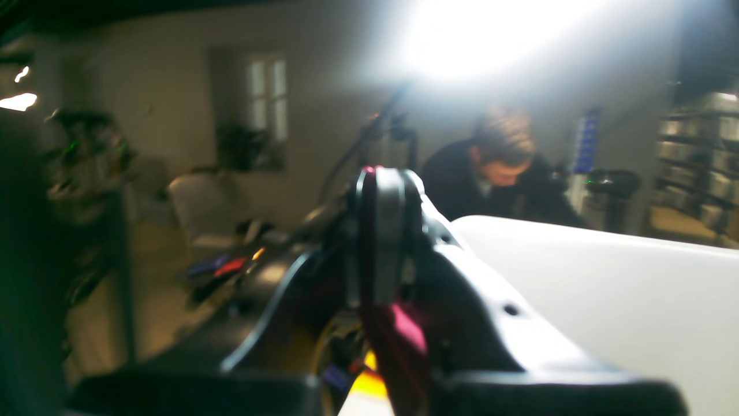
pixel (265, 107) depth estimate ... 347.2 centimetres
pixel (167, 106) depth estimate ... 367.9 centimetres
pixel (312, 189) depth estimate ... 348.3 centimetres
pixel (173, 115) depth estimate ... 368.8 centimetres
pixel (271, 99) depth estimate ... 344.3 centimetres
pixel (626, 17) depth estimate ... 220.4 centimetres
